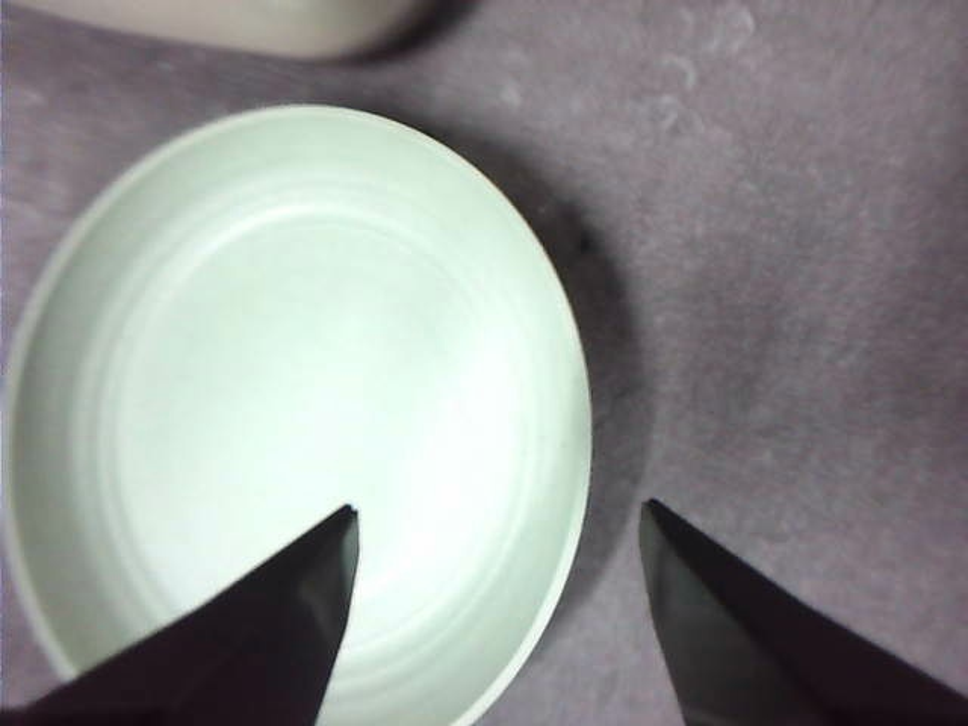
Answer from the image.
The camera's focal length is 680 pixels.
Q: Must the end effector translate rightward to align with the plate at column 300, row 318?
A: no
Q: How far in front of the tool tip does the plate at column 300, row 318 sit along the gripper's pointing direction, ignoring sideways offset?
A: 0.11m
